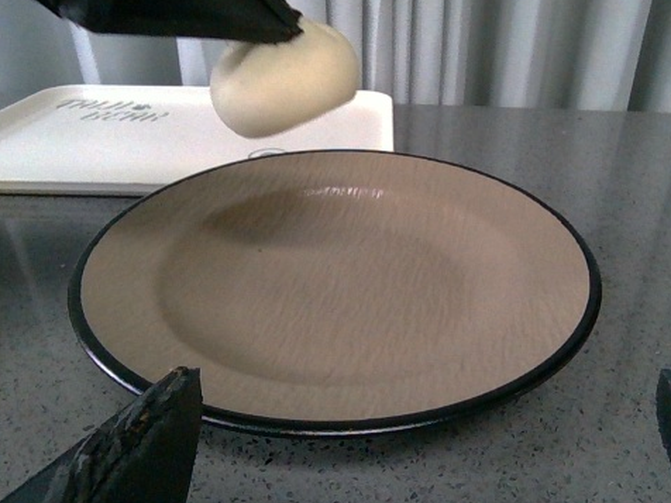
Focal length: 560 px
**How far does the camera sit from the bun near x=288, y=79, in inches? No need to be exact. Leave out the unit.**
9

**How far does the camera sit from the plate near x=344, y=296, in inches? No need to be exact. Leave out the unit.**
11

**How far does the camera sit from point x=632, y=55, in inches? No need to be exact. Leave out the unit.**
23

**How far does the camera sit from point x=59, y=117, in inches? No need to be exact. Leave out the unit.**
23

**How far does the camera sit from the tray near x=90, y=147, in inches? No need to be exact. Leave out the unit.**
20

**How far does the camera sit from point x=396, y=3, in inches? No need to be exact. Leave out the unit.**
23

